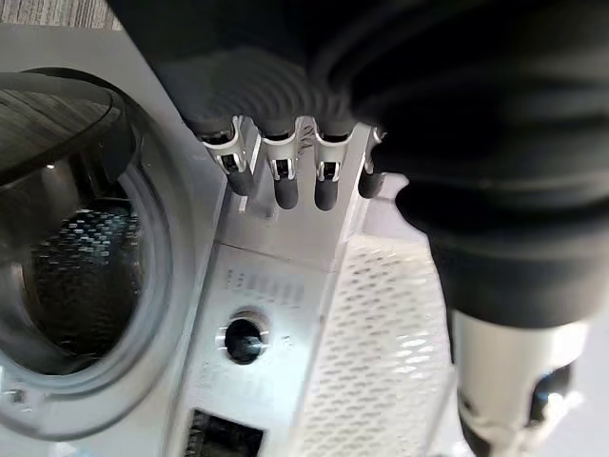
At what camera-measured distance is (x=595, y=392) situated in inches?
15.07

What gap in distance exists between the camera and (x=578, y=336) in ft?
0.198

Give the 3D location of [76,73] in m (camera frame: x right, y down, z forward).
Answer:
(-0.257, -0.188, 0.324)

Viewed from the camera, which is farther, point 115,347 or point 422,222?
point 115,347

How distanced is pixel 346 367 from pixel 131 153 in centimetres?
30.2

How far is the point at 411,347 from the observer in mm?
304

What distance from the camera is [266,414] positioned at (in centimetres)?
32.0

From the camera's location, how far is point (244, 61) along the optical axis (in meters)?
0.065

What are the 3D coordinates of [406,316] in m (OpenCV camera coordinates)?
(0.097, 0.072, 0.301)

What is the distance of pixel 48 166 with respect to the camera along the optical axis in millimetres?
199

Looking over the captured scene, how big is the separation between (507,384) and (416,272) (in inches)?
9.38

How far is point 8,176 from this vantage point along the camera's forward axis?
185 millimetres

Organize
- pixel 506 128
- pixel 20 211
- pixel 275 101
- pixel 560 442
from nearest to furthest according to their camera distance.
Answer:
pixel 506 128
pixel 275 101
pixel 20 211
pixel 560 442

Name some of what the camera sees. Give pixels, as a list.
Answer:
- drum (81,276)

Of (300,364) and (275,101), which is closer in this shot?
(275,101)

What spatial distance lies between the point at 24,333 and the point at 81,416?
0.404ft

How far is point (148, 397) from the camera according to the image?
34.1cm

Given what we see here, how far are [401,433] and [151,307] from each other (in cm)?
30.3
